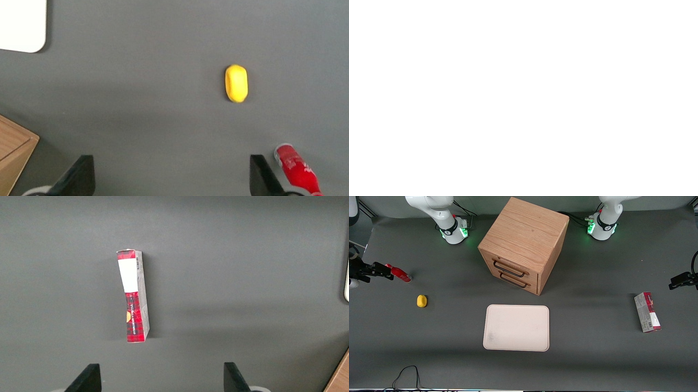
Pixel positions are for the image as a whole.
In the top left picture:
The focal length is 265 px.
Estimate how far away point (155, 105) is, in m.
0.61
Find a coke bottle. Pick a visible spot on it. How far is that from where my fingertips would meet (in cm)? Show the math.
Where the fingertips would meet: at (169, 160), depth ≈ 15.5 cm
Coke bottle: at (299, 174), depth ≈ 51.4 cm
Forward = object depth − fingertip depth = 51.4 − 15.5 = 35.9 cm
Right of the fingertips ≈ 23.2 cm
Down from the fingertips ≈ 15.3 cm
Straight-line distance = √(forward² + right² + down²) = √(35.9² + 23.2² + 15.3²) = 45.4 cm
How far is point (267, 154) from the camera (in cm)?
63.1
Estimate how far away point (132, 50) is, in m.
0.58
